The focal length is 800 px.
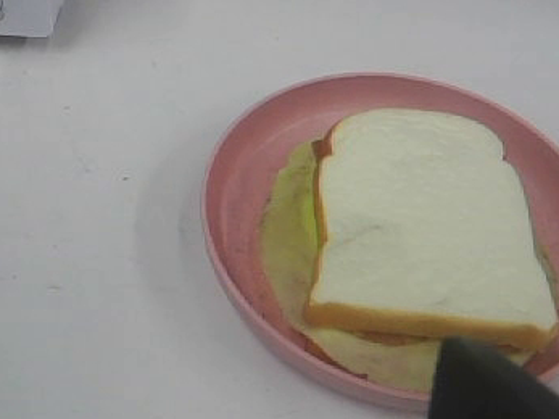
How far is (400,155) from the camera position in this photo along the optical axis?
41.9cm

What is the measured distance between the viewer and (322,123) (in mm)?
481

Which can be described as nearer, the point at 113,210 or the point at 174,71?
the point at 113,210

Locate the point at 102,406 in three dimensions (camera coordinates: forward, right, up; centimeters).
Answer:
(37.1, -8.2, -9.2)

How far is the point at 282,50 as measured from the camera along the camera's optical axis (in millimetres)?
541

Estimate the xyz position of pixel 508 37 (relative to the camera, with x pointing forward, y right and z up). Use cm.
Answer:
(57.2, 15.6, 11.8)

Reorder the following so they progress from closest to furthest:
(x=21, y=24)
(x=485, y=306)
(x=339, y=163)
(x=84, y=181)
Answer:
(x=485, y=306) < (x=339, y=163) < (x=84, y=181) < (x=21, y=24)

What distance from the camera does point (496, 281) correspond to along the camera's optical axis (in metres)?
0.38

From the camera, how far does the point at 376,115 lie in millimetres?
437

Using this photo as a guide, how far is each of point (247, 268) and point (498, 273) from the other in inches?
4.76

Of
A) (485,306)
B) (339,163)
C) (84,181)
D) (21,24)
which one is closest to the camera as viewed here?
(485,306)

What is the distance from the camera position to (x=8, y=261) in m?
0.41

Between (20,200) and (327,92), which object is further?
(327,92)

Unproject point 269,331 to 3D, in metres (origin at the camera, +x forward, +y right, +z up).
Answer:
(0.370, -0.005, -0.056)

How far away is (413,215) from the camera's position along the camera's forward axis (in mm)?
394

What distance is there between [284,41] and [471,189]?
0.20 m

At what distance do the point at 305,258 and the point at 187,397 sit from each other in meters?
0.09

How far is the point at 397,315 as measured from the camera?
0.36 metres

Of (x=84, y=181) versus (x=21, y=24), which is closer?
(x=84, y=181)

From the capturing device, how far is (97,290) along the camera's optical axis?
409mm

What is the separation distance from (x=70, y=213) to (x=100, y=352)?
0.290ft

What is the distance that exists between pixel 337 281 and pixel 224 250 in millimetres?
77

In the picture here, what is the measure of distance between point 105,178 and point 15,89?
0.312ft
